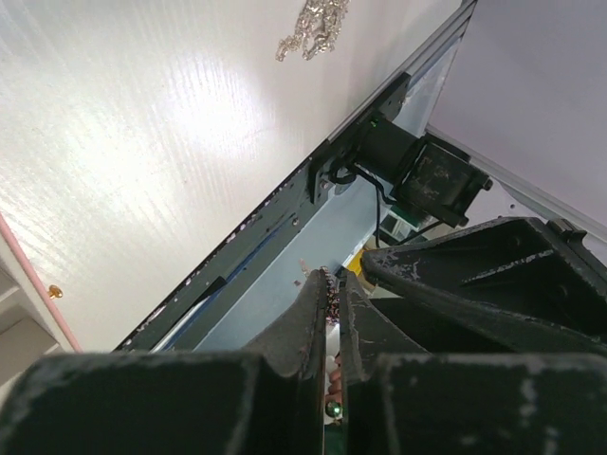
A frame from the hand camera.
Pixel 19,335 is at a depth of 208 mm.
In terms of distance to the camera, between pixel 228,60 and pixel 492,18 the larger belongs to pixel 492,18.
The depth at pixel 458,183 is 415 mm.
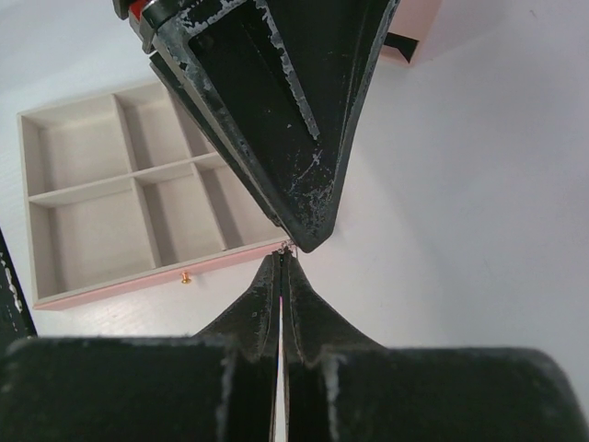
Pixel 427,281 is at a depth of 316 mm.
In terms of distance to the camera, between pixel 512,37 and pixel 334,320 the larger belongs to pixel 512,37.
The depth at pixel 555,410 is 30 mm.
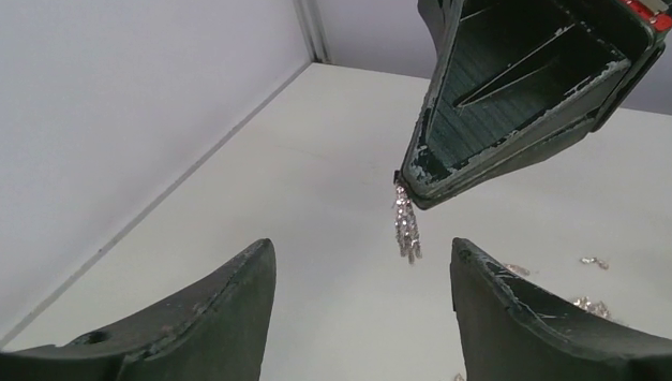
Pixel 241,131 is at a depth of 754 mm.
In terms of distance to the camera, between pixel 62,62 and pixel 260,2 the larger belongs to pixel 260,2.
The depth at pixel 229,24 is 725 mm.
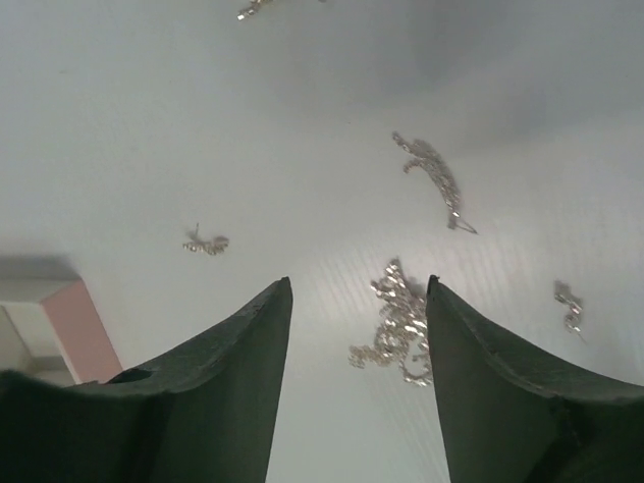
Pixel 631,169 is at a depth of 160 mm.
In terms of distance to the camera, between pixel 270,89 and pixel 492,47 the larger belongs to pixel 270,89.
The depth at pixel 527,129 is 168 mm.
